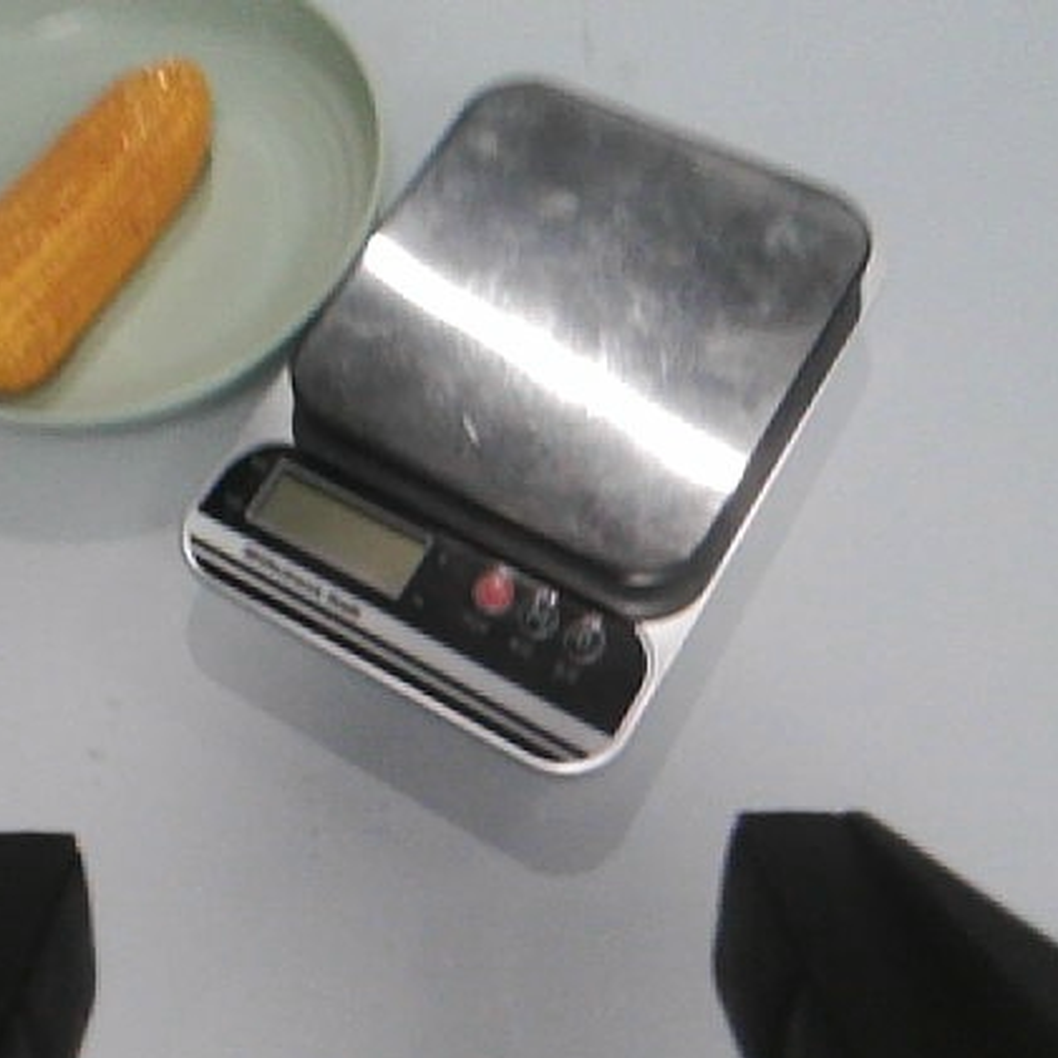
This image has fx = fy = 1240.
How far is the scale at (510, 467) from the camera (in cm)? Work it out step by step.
Real span ~ 14.1 cm
Edges: (341, 287), (746, 517)
Span in the image = sqrt((746 - 341)**2 + (517 - 287)**2) = 466 px
Distance = focal length * real span / span in the image = 1240 * 14.1 / 466 = 37.5 cm
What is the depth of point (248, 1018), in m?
0.332
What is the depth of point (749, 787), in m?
0.344
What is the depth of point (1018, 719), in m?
0.345
